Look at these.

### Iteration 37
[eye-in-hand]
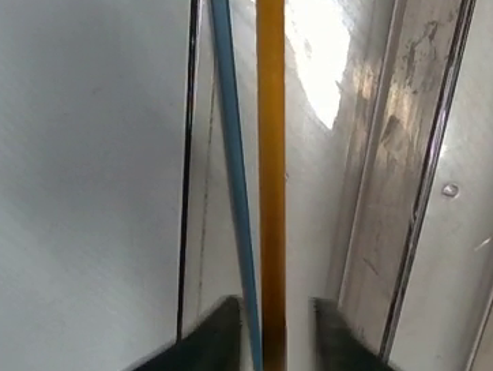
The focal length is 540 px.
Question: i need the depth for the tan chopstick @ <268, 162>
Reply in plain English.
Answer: It's roughly 13.0 cm from the lens.


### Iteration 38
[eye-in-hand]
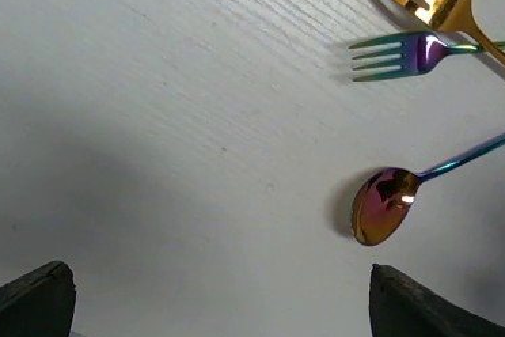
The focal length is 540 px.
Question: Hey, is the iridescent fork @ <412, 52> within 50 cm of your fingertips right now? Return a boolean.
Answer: true

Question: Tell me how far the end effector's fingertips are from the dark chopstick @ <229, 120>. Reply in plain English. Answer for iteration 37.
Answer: 9.6 cm in a straight line.


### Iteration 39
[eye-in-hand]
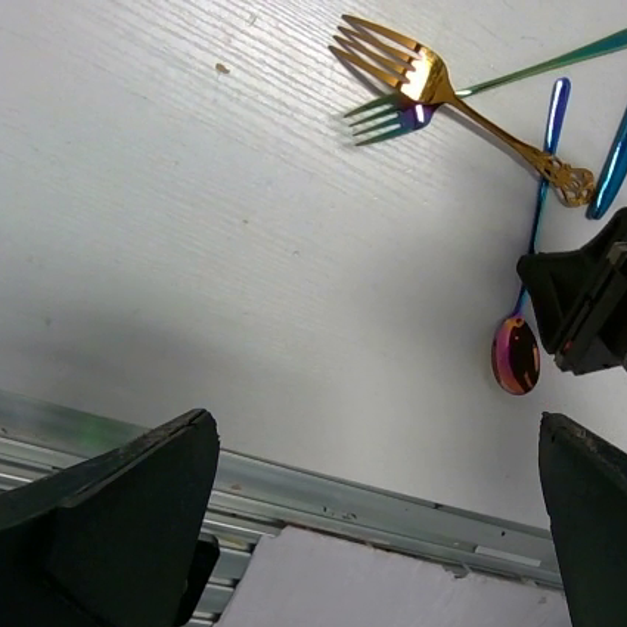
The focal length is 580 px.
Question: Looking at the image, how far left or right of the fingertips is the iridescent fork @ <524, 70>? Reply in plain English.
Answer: Estimate: 8.3 cm right.

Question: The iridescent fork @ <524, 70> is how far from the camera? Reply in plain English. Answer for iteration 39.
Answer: Its depth is about 35.6 cm.

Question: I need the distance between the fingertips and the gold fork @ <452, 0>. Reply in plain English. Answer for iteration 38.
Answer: approx 20.4 cm

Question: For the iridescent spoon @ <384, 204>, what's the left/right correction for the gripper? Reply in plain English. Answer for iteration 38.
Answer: Estimate: 8.6 cm right.

